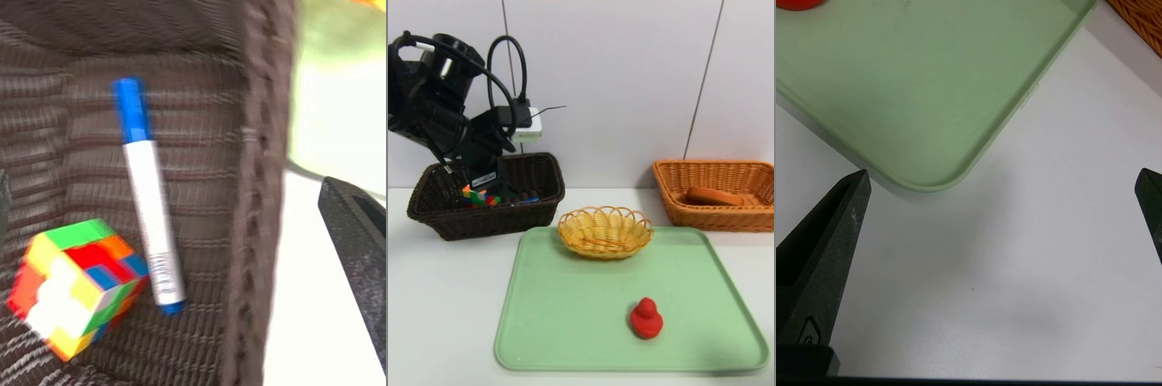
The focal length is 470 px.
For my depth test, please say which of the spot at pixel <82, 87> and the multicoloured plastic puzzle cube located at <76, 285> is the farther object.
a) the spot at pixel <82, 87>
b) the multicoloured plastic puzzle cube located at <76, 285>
a
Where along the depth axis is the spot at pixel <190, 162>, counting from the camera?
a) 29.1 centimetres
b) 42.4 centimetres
a
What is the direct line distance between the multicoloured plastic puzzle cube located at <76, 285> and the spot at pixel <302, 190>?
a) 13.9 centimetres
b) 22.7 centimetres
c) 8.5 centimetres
a
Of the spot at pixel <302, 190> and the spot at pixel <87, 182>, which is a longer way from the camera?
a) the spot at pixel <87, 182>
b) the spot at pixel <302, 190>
a
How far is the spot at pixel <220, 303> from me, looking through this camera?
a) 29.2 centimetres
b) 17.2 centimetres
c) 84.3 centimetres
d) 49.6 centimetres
a
